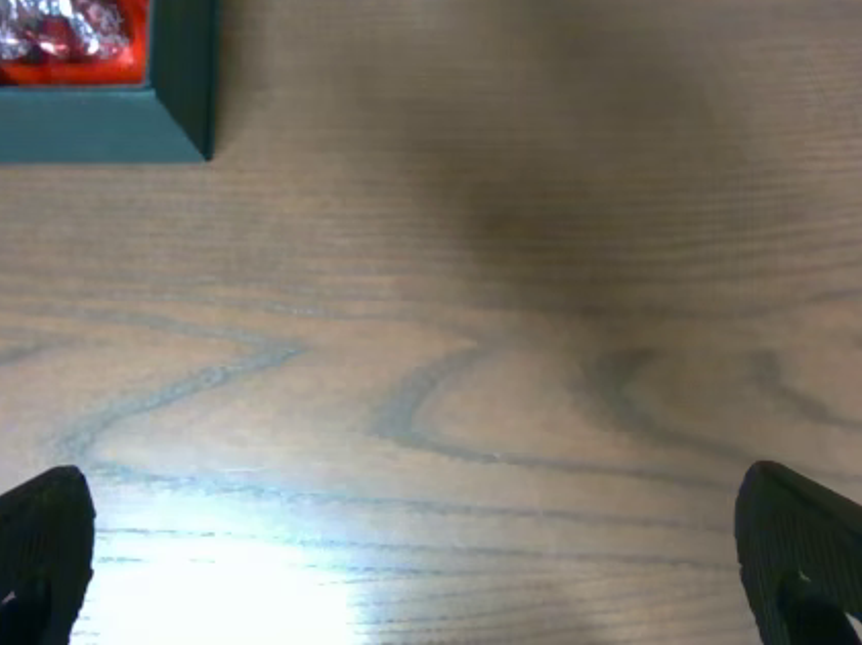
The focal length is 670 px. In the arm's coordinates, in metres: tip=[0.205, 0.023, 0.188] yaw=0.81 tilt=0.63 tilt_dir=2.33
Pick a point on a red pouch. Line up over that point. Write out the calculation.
Red pouch: pixel (64, 13)
Going straight down, the gripper lands at: (388, 446)
Offset right in the picture ≈ -0.139 m
Offset up in the picture ≈ 0.175 m
Picture right, in the arm's axes = (cos(yaw), sin(yaw)) = (cos(0.81), sin(0.81)) = (0.689, 0.724)
Picture up, in the arm's axes = (-sin(yaw), cos(yaw)) = (-0.724, 0.689)
Move = offset right × picture right + offset up × picture up = -0.139 × (0.689, 0.724) + 0.175 × (-0.724, 0.689) = (-0.222, 0.020) m
Goal = tip + move = (0.205, 0.023) + (-0.222, 0.020) = (-0.017, 0.043) m
Length of the move = √((-0.222)² + 0.020²) = 0.223 m
Lined up to begin with (within 0.02 m)? 0.223 ≥ 0.02, so no
